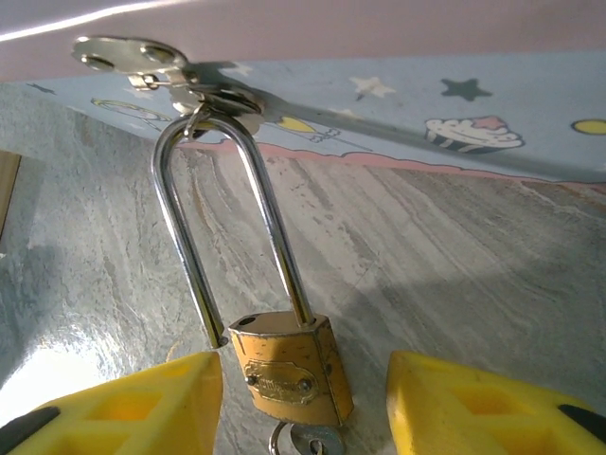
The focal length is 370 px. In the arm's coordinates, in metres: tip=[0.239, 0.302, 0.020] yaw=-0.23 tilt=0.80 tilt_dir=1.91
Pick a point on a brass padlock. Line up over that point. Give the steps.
Brass padlock: at (289, 371)
Where the gripper would land: (308, 368)
Gap right in the picture: about -0.001 m
Gap up in the picture: about 0.000 m
Picture right, in the arm's axes = (cos(yaw), sin(yaw)) = (cos(-0.23), sin(-0.23)) = (0.974, -0.228)
Picture up, in the arm's axes = (-sin(yaw), cos(yaw)) = (0.228, 0.974)
Move = gap right * picture right + gap up * picture up = -0.001 * (0.974, -0.228) + 0.000 * (0.228, 0.974) = (-0.001, 0.000) m
Goal = tip + move = (0.239, 0.302) + (-0.001, 0.000) = (0.238, 0.302) m
Length of the move = sqrt((-0.001)^2 + 0.000^2) = 0.001 m
Lined up to begin with (within 0.02 m)? 0.001 < 0.02, so yes
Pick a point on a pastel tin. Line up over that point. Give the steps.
Pastel tin: at (492, 105)
Where the gripper would land: (308, 368)
Gap right in the picture: about 0.049 m
Gap up in the picture: about 0.043 m
Picture right, in the arm's axes = (cos(yaw), sin(yaw)) = (cos(-0.23), sin(-0.23)) = (0.974, -0.228)
Picture up, in the arm's axes = (-sin(yaw), cos(yaw)) = (0.228, 0.974)
Move = gap right * picture right + gap up * picture up = 0.049 * (0.974, -0.228) + 0.043 * (0.228, 0.974) = (0.058, 0.031) m
Goal = tip + move = (0.239, 0.302) + (0.058, 0.031) = (0.297, 0.333) m
Length of the move = sqrt(0.058^2 + 0.031^2) = 0.066 m
Lined up to begin with (within 0.02 m)? 0.066 >= 0.02, so no
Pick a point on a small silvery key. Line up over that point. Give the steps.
Small silvery key: at (314, 442)
Where the gripper would land: (308, 368)
Gap right in the picture: about -0.006 m
Gap up in the picture: about -0.023 m
Picture right, in the arm's axes = (cos(yaw), sin(yaw)) = (cos(-0.23), sin(-0.23)) = (0.974, -0.228)
Picture up, in the arm's axes = (-sin(yaw), cos(yaw)) = (0.228, 0.974)
Move = gap right * picture right + gap up * picture up = -0.006 * (0.974, -0.228) + (-0.023) * (0.228, 0.974) = (-0.011, -0.021) m
Goal = tip + move = (0.239, 0.302) + (-0.011, -0.021) = (0.228, 0.281) m
Length of the move = sqrt((-0.011)^2 + (-0.021)^2) = 0.024 m
Lined up to begin with (within 0.02 m)? 0.024 >= 0.02, so no
